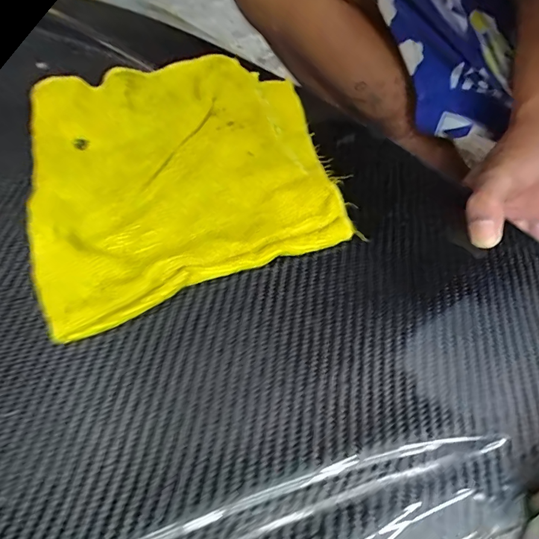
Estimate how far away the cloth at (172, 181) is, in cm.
26.7
